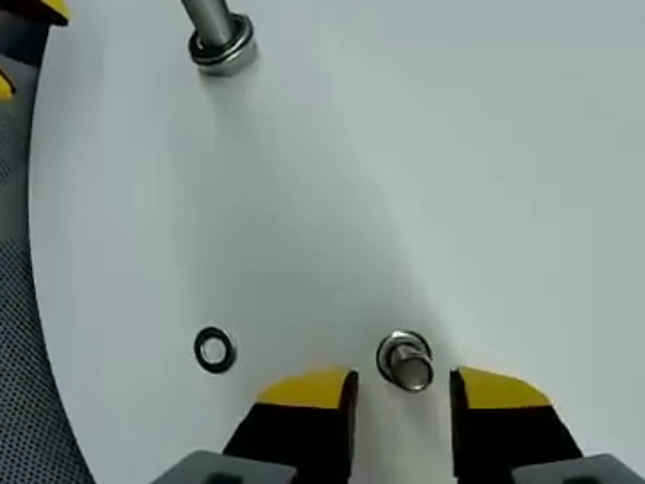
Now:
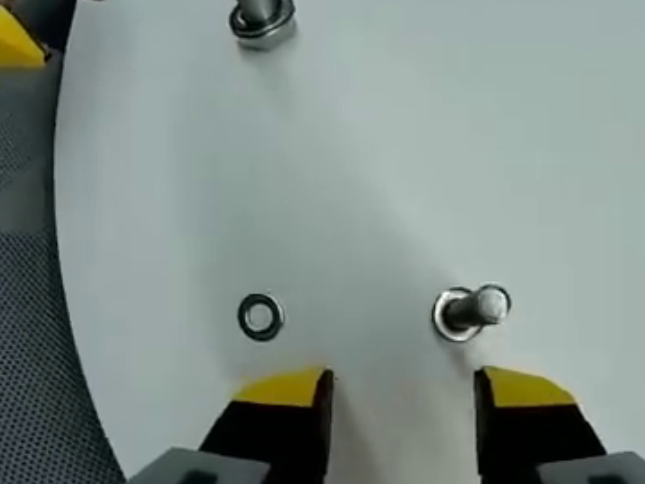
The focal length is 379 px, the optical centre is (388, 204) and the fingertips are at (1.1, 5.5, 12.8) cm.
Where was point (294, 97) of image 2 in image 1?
[256, 121]
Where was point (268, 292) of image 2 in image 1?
[221, 326]
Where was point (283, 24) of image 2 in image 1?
[243, 47]
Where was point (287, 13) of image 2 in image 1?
[246, 36]
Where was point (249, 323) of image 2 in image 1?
[205, 356]
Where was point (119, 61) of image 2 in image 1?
[88, 84]
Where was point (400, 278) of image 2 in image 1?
[365, 300]
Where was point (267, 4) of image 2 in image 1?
[225, 29]
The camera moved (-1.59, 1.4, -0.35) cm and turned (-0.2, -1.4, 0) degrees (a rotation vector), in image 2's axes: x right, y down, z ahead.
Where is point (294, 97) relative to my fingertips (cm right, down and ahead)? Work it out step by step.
Same point in image 1: (256, 121)
Lens distortion: too large to triangulate
Estimated depth ≈ 17.6 cm
Right of the camera ≈ -4.6 cm
Down from the camera ≈ -5.2 cm
From the fingertips = (right, down, depth) − fingertips = (-4.6, -5.2, 17.6) − (1.1, 5.5, 12.8) = (-5.7, -10.7, 4.8) cm
If I closed now, would that point be between the fingertips? no
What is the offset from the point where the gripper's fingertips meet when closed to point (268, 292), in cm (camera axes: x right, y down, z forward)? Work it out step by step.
Same point in image 1: (221, 326)
Lens distortion: too large to triangulate
Estimated depth ≈ 14.4 cm
Right of the camera ≈ -4.8 cm
Down from the camera ≈ 3.5 cm
From the fingertips = (right, down, depth) − fingertips = (-4.8, 3.5, 14.4) − (1.1, 5.5, 12.8) = (-5.9, -2.0, 1.6) cm
If I closed now, would that point be between the fingertips? no
